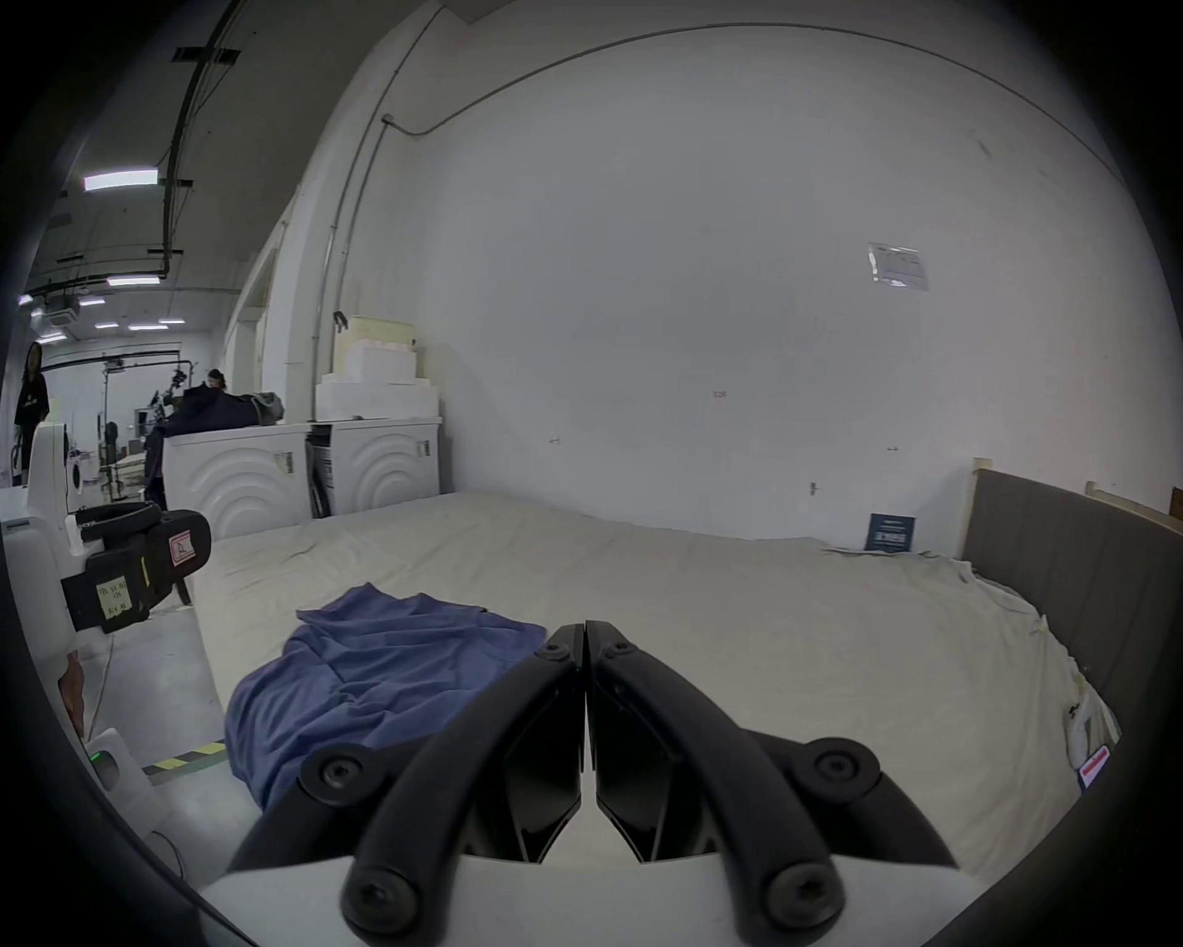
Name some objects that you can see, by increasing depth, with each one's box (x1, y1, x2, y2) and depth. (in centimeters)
- blue cloth: [226, 583, 545, 808], 38.5 cm
- dark blue book: [864, 514, 915, 553], 88.2 cm
- white foam box: [316, 379, 439, 420], 109.6 cm
- white foam box: [343, 340, 417, 384], 121.1 cm
- white washing machine: [327, 417, 442, 515], 125.2 cm

